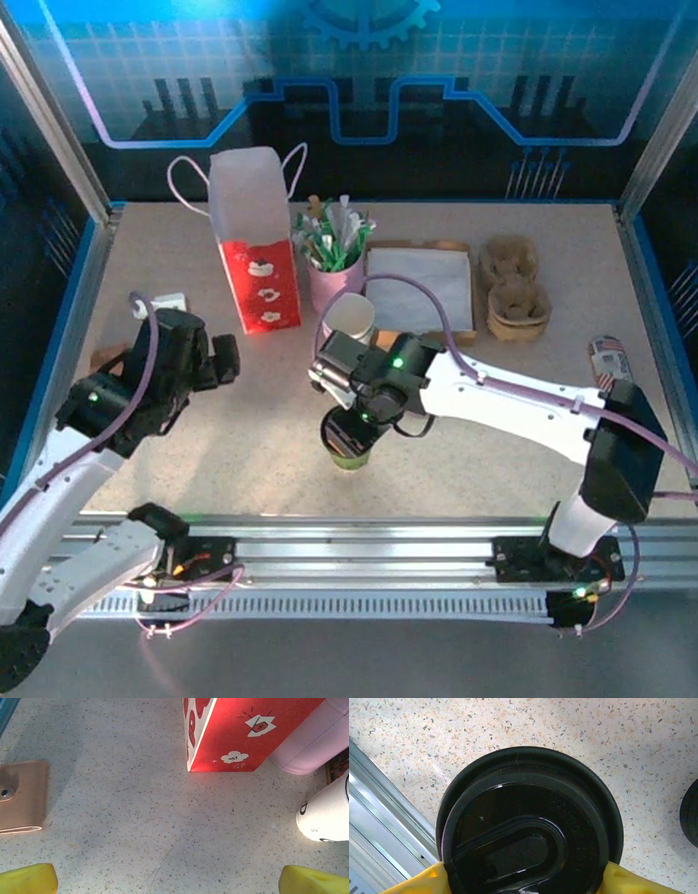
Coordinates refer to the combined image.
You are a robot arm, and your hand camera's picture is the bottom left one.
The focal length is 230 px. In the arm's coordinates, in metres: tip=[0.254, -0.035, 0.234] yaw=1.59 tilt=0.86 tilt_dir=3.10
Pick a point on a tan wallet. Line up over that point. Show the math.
Tan wallet: at (14, 798)
Where the gripper would land: (154, 883)
Gap right in the image ≈ -0.202 m
Gap up in the image ≈ 0.109 m
Image right, in the arm's axes = (cos(yaw), sin(yaw)) = (cos(1.59), sin(1.59)) = (-0.019, 1.000)
Image up, in the arm's axes = (-sin(yaw), cos(yaw)) = (-1.000, -0.019)
Move = gap right × image right + gap up × image up = -0.202 × (-0.019, 1.000) + 0.109 × (-1.000, -0.019) = (-0.105, -0.204) m
Target = tip + move = (0.254, -0.035) + (-0.105, -0.204) = (0.149, -0.239) m
Distance to move = √((-0.105)² + (-0.204)²) = 0.229 m
Lined up before the move (within 0.02 m)? 0.229 ≥ 0.02, so no
